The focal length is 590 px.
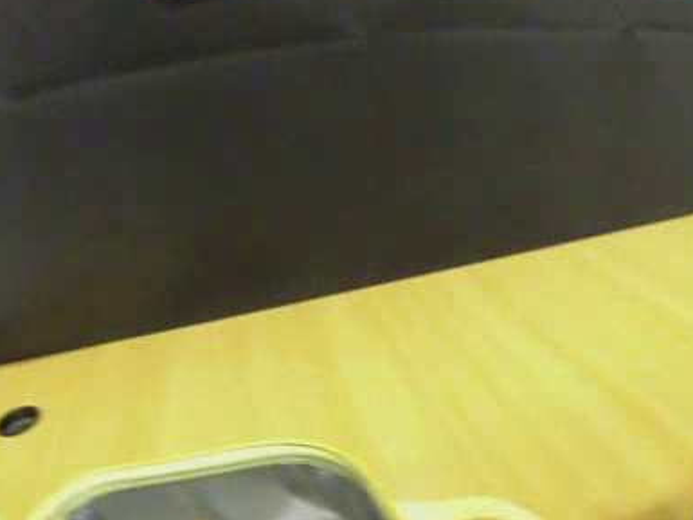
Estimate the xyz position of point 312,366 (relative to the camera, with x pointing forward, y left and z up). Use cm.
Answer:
(57.2, 3.5, -12.2)

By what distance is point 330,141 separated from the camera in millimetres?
600

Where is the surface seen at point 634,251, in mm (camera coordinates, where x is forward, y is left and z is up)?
(708, -387, 17)

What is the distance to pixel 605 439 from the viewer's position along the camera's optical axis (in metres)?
0.407

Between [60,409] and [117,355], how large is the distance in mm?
112

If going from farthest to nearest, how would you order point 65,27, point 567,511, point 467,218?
1. point 467,218
2. point 65,27
3. point 567,511

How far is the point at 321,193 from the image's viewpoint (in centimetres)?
62.8

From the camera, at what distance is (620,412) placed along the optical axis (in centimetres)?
43.4

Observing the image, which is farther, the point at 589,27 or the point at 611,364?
the point at 589,27

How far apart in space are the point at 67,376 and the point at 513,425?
48.9 centimetres

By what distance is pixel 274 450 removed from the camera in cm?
35.0

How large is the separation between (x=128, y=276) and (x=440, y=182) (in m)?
0.376

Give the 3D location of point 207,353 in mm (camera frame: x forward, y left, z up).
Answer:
(616, 154, -116)

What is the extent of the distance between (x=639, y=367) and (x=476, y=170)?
0.316 metres

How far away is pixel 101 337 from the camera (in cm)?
65.1

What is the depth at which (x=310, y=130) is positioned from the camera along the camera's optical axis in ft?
1.932

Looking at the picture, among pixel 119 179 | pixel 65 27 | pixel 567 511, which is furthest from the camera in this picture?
pixel 119 179

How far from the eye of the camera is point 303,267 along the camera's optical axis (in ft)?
2.189

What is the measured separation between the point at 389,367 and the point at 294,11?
0.412m

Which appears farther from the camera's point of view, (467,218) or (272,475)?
(467,218)

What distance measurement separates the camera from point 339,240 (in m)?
0.662

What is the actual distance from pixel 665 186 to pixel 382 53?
1.518 feet

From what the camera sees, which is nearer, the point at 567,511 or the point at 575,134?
the point at 567,511
